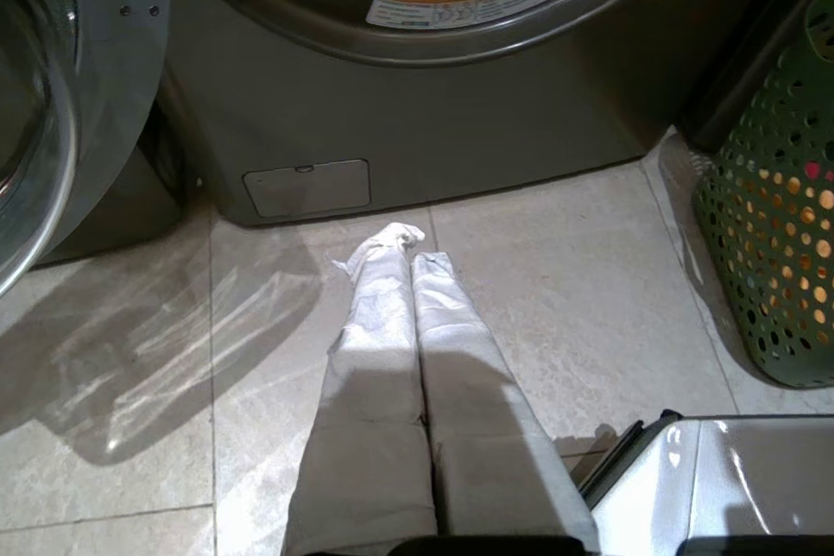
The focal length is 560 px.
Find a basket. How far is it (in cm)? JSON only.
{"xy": [797, 261], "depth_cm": 58.0}
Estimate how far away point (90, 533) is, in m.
0.688
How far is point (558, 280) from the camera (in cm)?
77.3
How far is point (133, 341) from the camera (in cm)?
78.4
